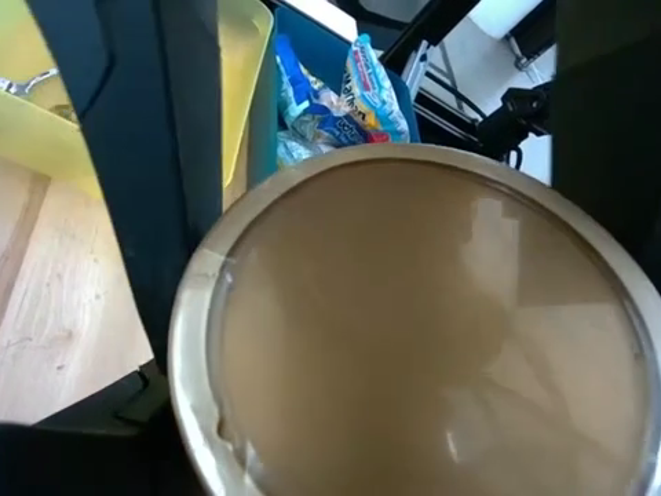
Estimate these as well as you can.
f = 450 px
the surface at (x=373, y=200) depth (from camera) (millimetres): 60
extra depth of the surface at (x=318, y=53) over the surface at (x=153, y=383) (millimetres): 437
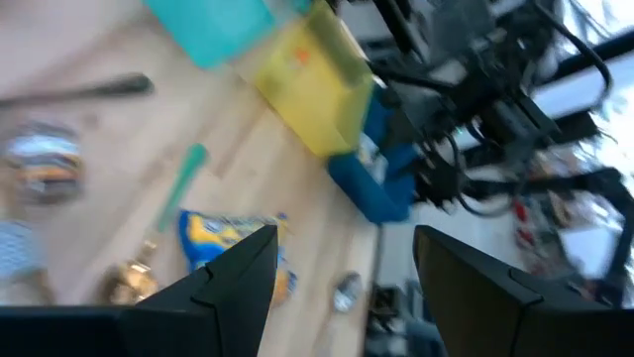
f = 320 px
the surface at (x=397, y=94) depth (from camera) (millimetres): 476
